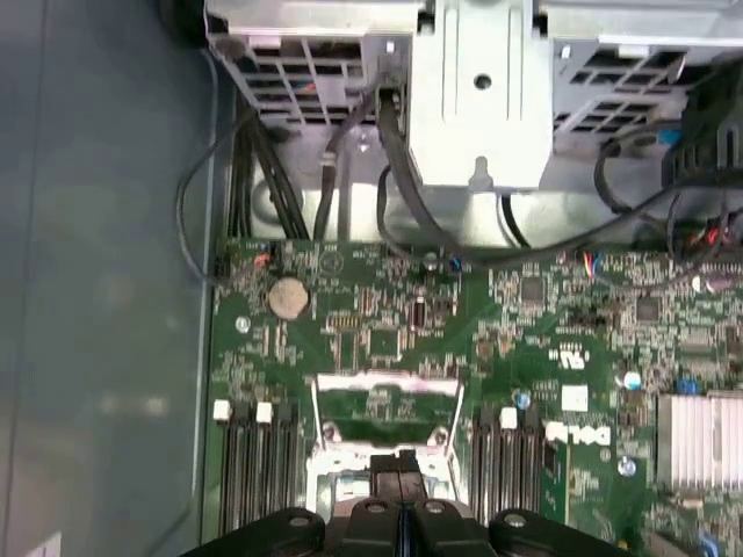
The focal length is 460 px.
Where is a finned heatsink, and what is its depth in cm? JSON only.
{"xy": [697, 436], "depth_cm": 21.9}
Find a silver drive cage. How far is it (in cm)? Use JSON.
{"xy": [481, 92], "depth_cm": 15.5}
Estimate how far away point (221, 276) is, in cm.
22.5
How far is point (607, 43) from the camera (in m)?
0.159
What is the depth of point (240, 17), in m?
0.161
